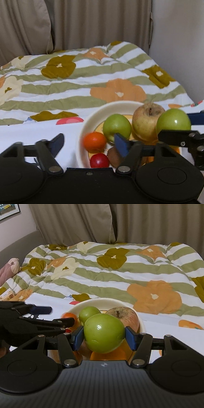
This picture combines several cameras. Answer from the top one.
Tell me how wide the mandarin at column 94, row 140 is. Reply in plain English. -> 1.6 inches, roughly.
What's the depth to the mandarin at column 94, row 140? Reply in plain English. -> Depth: 7.3 inches.
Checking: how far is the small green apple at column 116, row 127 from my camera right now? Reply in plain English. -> 7.3 inches from the camera.
